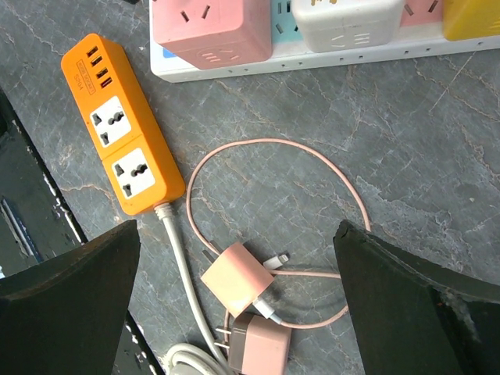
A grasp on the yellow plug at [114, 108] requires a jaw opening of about 5.7 cm.
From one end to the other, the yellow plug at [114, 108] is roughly 15.9 cm.
